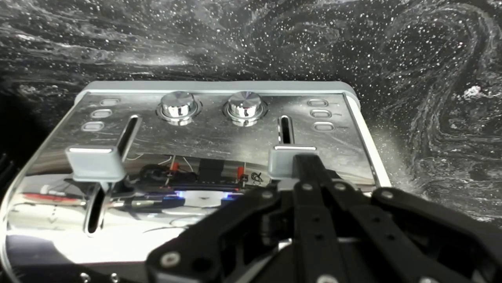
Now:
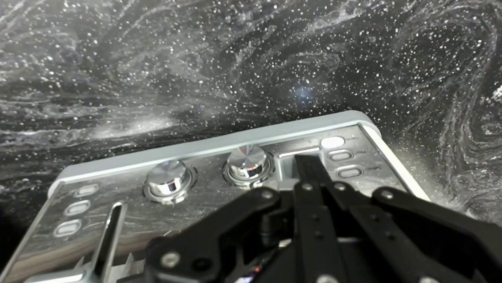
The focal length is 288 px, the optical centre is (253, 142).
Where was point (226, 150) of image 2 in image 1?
[229, 93]
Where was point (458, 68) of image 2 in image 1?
[438, 63]
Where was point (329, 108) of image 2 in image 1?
[322, 76]
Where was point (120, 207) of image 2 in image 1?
[136, 120]
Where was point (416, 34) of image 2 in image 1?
[408, 26]
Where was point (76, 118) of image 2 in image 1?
[107, 40]
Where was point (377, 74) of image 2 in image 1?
[368, 55]
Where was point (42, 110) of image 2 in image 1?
[80, 27]
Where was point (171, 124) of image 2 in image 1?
[186, 63]
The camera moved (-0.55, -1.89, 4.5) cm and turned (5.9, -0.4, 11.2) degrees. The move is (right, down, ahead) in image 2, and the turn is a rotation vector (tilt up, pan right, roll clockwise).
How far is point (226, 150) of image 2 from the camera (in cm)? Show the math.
Same point in image 1: (229, 93)
Lens distortion: small
With the camera's turn undone = (229, 93) rotated by (-5.9, 0.4, -11.2) degrees = (225, 128)
Shift in y = 128 - 150 = -22 px
Pixels from centre = 128 - 142 = -14 px
Depth = (focal length · move down - pixels from centre · move ahead) / shift = (288 · (-1.89) - (-14) · 4.5) / (-22) = (-544.32 - (-63)) / (-22) = -481.32 / (-22) = 21.9 cm
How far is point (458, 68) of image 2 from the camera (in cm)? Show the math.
Same point in image 1: (438, 63)
Lens distortion: small
With the camera's turn undone = (438, 63) rotated by (-5.9, 0.4, -11.2) degrees = (420, 60)
Shift in x = 420 - 458 = -38 px
Pixels from centre = 420 - 253 = 167 px
Depth = (focal length · move right - pixels from centre · move ahead) / shift = (288 · (-0.55) - 167 · 4.5) / (-38) = (-158.4 - 751.5) / (-38) = -909.9 / (-38) = 23.9 cm
